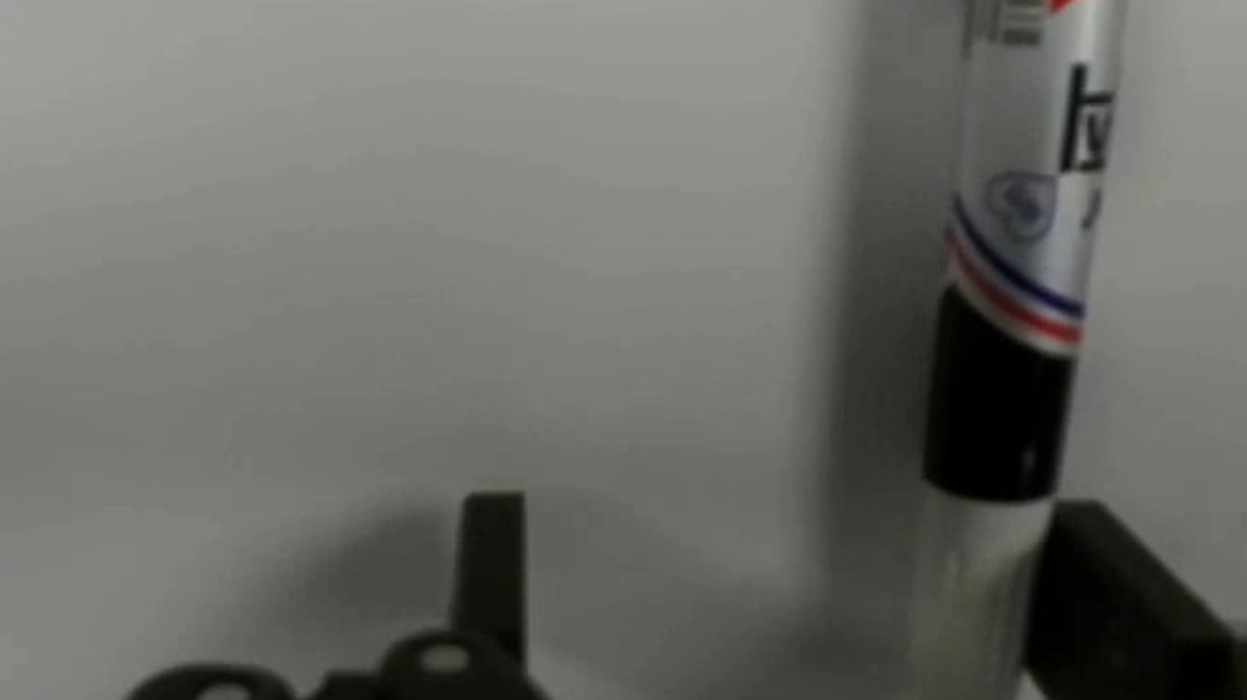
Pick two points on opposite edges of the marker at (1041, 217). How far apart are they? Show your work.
Actual size ~ 1.4 cm
Edge pixels: (949, 206), (1096, 224)
Apparent size = sqrt((1096 - 949)**2 + (224 - 206)**2) = 148 px
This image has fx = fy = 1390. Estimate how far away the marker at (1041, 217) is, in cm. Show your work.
Distance = focal length * actual size / apparent size = 1390 * 1.4 / 148 = 13.1 cm
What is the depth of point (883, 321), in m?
0.162
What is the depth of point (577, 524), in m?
0.174
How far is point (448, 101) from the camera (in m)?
0.158
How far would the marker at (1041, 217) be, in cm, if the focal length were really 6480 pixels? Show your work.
Distance = focal length * actual size / apparent size = 6480 * 1.4 / 148 = 61.3 cm
